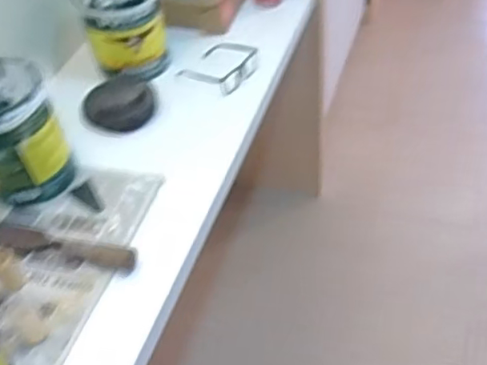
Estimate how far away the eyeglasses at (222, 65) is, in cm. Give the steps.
Edges: (176, 74), (258, 51)
Real size ≈ 18.9 cm
Size in pixels = √((258 − 176)² + (74 − 51)²) = 85 px
Focal length ≈ 550 px
Depth = focal length × real size / size in pixels = 550 × 18.9 / 85 = 122.3 cm
